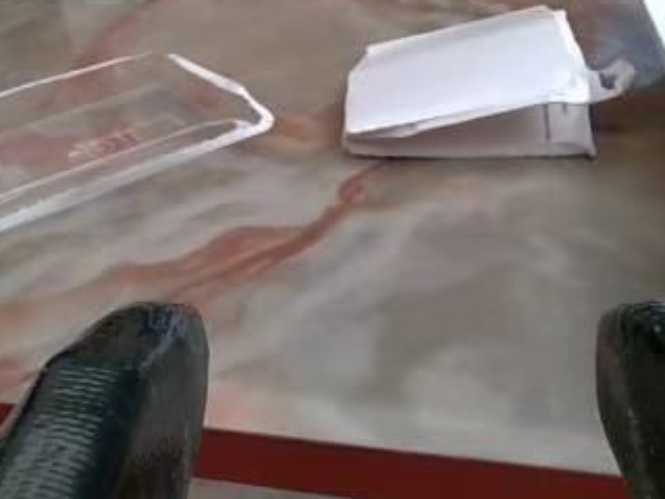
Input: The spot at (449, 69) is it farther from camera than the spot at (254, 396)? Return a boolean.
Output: true
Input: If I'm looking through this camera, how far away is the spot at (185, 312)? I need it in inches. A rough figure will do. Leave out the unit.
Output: 4
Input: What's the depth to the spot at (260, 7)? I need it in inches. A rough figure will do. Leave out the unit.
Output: 19
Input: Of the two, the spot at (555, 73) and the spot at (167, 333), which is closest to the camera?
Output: spot at (167, 333)
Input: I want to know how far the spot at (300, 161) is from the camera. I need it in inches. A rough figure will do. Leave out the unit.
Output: 12
